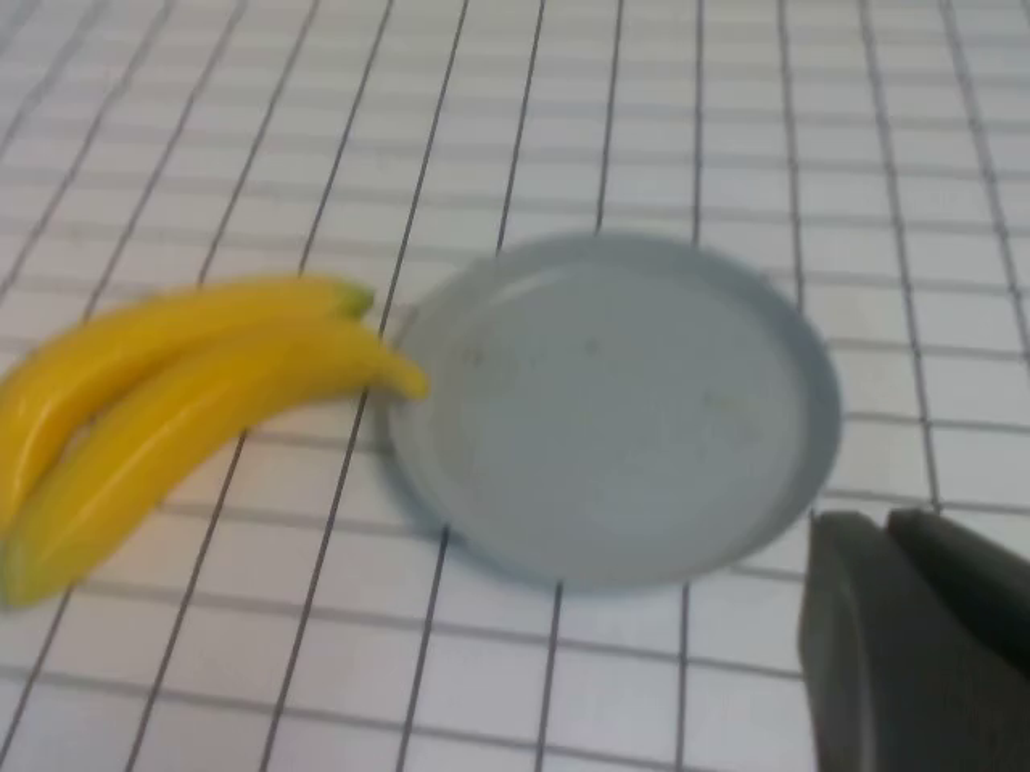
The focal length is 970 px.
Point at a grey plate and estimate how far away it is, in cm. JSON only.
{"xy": [628, 425], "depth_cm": 41.9}
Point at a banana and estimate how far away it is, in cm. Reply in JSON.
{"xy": [90, 362], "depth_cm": 41.7}
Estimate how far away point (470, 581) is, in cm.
38.8
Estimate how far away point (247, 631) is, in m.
0.383
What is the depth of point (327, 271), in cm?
48.9
